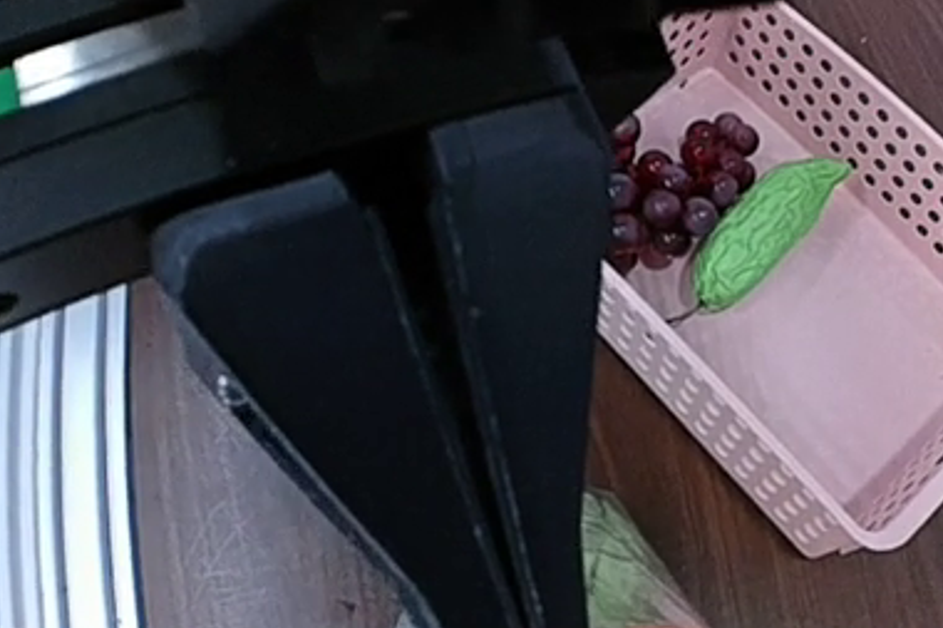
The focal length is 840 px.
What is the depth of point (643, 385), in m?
0.448
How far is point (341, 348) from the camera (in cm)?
7.7
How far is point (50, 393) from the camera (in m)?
0.421
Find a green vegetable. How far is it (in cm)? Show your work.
Location: (765, 234)
Opposite edges: (735, 205), (788, 253)
Size in the image = sqrt((788 - 735)^2 + (253 - 205)^2) = 72 px
Physical size: about 4.0 cm
Depth = focal length * physical size / size in the image = 840 * 4.0 / 72 = 46.7 cm
